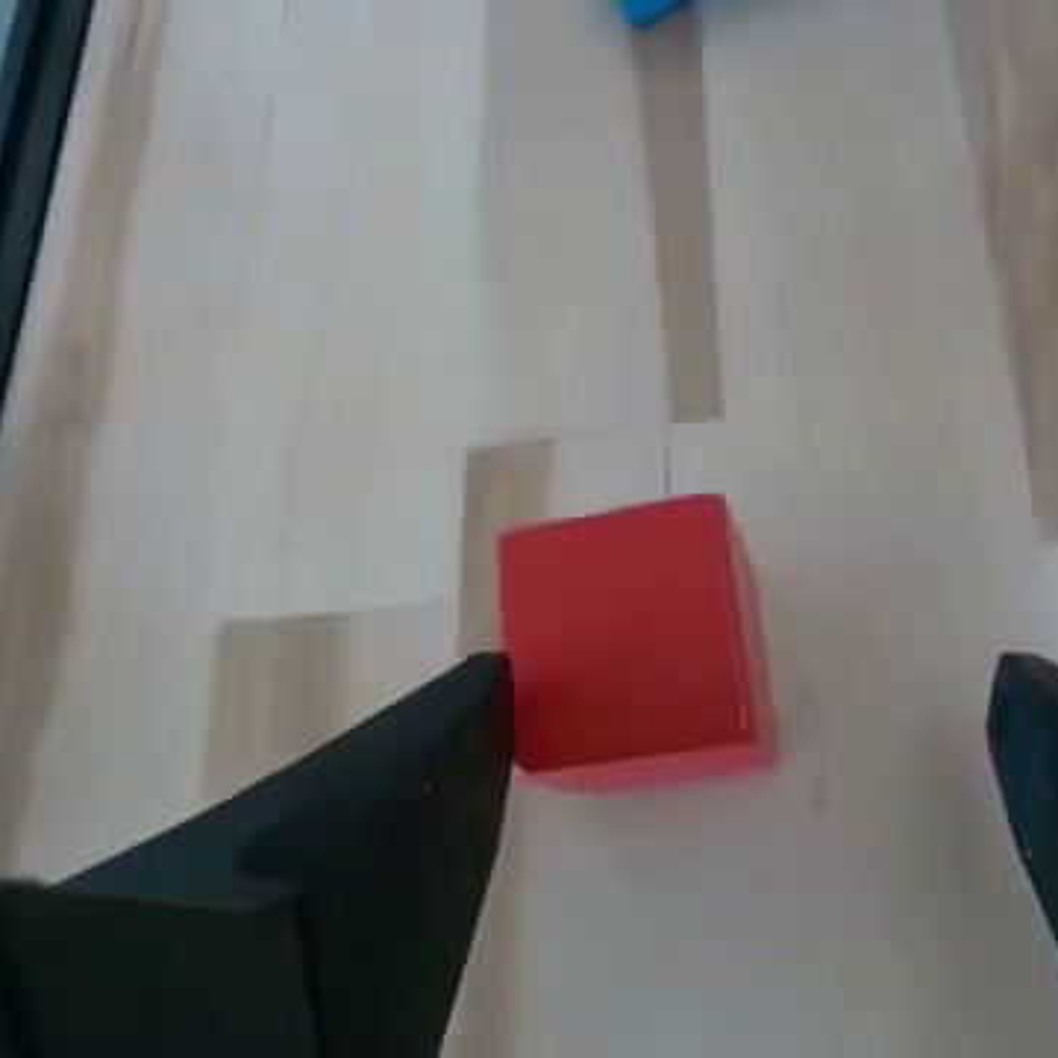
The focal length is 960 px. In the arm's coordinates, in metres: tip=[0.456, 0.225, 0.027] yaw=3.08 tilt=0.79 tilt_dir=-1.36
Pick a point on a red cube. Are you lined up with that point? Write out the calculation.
Red cube: pixel (633, 639)
Spot straight below the gripper: (762, 696)
Error right in the picture ≈ -0.013 m
Error up in the picture ≈ 0.006 m
Picture right, in the arm's axes = (cos(yaw), sin(yaw)) = (cos(3.08), sin(3.08)) = (-0.998, 0.062)
Picture up, in the arm's axes = (-sin(yaw), cos(yaw)) = (-0.062, -0.998)
Move = error right * picture right + error up * picture up = -0.013 * (-0.998, 0.062) + 0.006 * (-0.062, -0.998) = (0.013, -0.007) m
New position = tip + move = (0.456, 0.225) + (0.013, -0.007) = (0.469, 0.218) m
Distance to move = sqrt(0.013^2 + (-0.007)^2) = 0.015 m
Lined up (within 0.02 m)? 0.015 < 0.02, so yes
